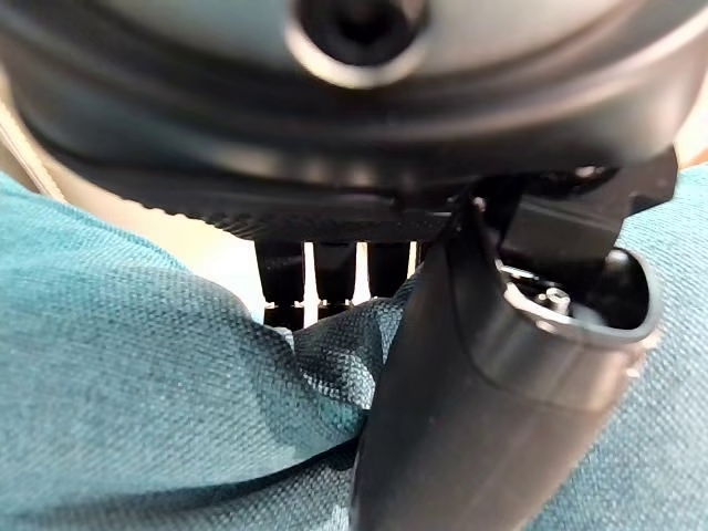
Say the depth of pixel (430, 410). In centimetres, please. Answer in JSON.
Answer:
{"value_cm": 7.0}
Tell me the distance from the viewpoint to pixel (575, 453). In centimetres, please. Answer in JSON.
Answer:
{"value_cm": 6.5}
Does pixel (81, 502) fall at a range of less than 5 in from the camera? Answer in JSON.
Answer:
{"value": true}
